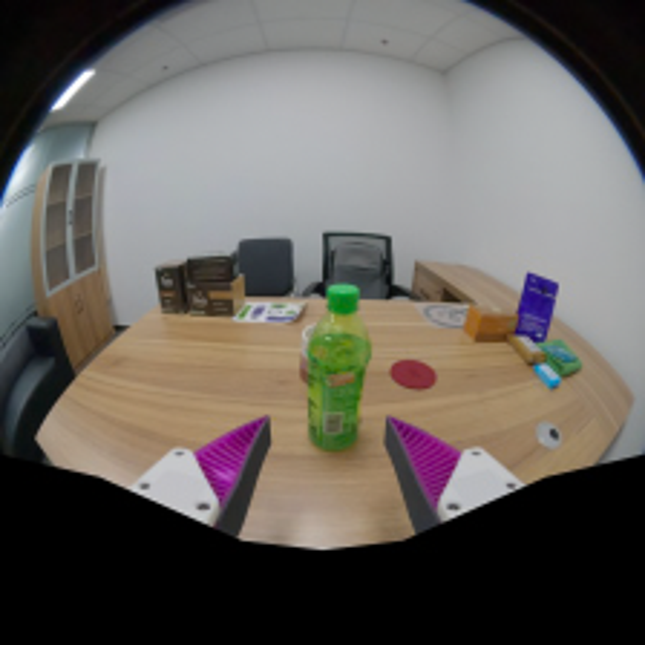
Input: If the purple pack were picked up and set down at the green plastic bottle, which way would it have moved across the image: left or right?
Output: Left.
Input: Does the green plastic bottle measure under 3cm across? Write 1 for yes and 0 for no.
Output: 0
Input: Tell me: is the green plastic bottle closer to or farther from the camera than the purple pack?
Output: Closer.
